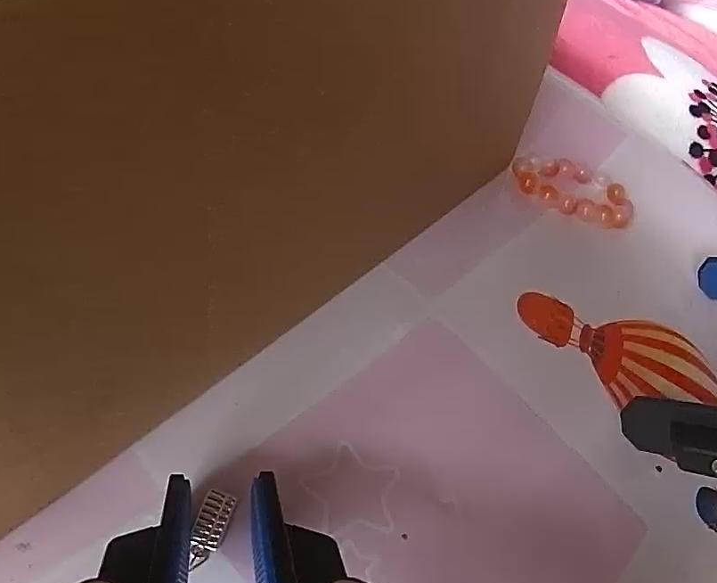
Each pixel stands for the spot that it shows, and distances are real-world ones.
the point at 300,483–the point at 205,175 distance - 0.080 m
the point at 205,175 z-depth - 0.087 m
the point at 238,160 distance from lens - 0.091 m
